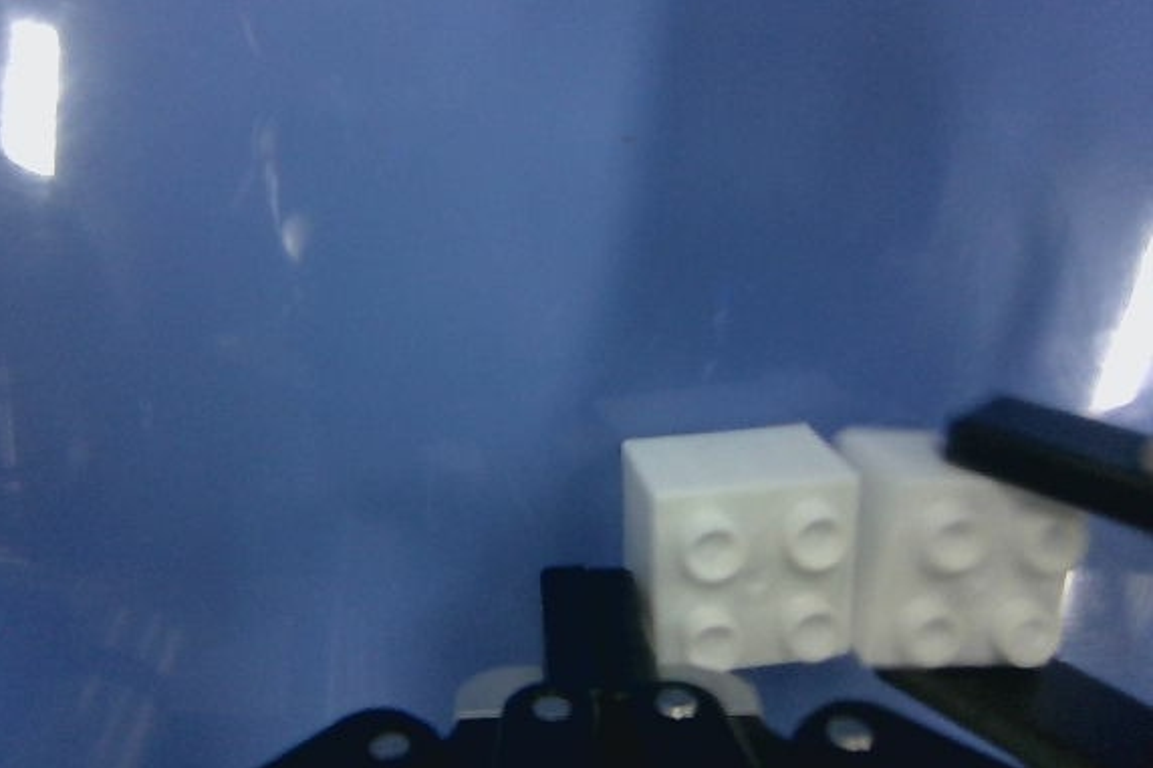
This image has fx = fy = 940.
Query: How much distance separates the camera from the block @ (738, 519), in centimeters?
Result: 14.4 centimeters
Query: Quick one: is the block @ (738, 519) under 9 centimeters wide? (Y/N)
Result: Y
